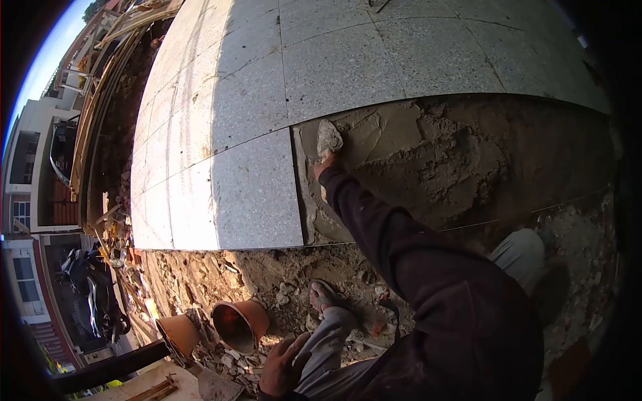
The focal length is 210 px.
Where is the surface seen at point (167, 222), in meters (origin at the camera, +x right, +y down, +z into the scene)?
(-0.845, 0.096, 0.938)

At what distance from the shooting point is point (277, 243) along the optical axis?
0.675m

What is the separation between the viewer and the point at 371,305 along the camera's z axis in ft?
2.197

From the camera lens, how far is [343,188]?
424 millimetres

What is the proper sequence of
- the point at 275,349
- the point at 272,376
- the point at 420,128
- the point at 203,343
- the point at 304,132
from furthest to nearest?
the point at 203,343
the point at 304,132
the point at 420,128
the point at 275,349
the point at 272,376

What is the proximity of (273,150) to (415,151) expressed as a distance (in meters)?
0.456

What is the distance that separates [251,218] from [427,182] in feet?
1.946

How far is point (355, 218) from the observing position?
388mm

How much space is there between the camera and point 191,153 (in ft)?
2.789

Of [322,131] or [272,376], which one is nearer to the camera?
[272,376]

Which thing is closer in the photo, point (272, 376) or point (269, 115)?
point (272, 376)

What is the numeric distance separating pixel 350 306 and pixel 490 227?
0.559 meters

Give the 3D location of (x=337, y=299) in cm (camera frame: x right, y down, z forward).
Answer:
(7.3, 32.9, 67.5)

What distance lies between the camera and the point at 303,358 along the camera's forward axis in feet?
0.979

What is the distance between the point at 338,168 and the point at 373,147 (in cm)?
18.1

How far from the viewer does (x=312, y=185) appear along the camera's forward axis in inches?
25.07

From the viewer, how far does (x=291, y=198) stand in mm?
655

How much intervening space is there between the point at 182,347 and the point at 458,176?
1.536 meters

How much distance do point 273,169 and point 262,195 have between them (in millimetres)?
96

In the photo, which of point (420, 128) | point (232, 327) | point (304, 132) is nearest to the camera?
point (420, 128)

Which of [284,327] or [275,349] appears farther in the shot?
[284,327]

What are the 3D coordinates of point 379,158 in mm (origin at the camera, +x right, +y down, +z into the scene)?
(179, -136, 562)

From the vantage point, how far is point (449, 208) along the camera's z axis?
1.640 feet
